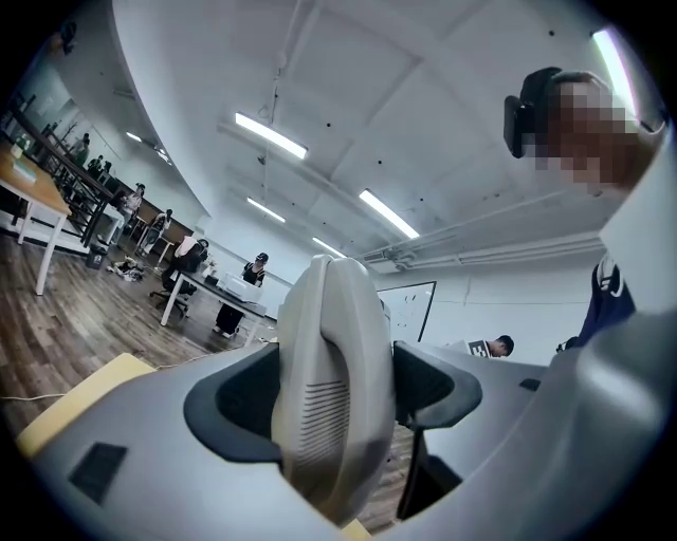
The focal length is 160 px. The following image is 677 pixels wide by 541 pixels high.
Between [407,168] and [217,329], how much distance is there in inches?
169.02

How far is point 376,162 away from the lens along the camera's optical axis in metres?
2.549

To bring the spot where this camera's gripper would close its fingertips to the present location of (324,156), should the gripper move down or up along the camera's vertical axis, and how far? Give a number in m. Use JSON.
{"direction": "up", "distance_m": 2.280}

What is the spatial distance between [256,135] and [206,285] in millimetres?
3199

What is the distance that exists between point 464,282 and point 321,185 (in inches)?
143.11

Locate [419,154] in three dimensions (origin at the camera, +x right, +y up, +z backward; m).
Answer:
(1.313, 1.835, -2.099)

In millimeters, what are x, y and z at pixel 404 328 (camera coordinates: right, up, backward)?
(627, -570, -1393)

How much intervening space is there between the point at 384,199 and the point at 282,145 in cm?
228.3

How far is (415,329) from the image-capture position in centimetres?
124.8

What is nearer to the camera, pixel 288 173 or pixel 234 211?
pixel 288 173

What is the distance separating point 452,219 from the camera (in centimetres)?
288.6

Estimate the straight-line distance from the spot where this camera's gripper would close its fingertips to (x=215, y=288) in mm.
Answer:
2330

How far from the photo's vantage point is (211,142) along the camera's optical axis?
258.0 cm

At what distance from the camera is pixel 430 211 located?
3006mm

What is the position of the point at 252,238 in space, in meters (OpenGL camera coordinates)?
(-3.075, 1.068, -5.276)

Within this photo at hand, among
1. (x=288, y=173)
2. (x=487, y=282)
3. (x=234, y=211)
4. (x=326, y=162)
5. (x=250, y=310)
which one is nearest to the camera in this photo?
(x=250, y=310)

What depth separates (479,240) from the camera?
2588mm

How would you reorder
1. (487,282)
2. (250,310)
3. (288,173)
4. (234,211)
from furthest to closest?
(234,211), (288,173), (487,282), (250,310)

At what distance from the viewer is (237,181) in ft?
13.360

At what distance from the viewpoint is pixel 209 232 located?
475.3 centimetres

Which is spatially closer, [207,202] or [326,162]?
[326,162]

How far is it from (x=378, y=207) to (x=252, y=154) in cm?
337.9

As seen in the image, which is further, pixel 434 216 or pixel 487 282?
pixel 434 216

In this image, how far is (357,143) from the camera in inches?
90.92

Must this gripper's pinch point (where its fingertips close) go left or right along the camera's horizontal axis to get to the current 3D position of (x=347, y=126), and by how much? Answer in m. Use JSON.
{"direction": "right", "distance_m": 0.145}

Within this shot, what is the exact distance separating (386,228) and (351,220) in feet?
3.172

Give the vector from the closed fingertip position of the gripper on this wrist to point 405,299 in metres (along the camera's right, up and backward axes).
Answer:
(0.715, -0.286, -1.508)
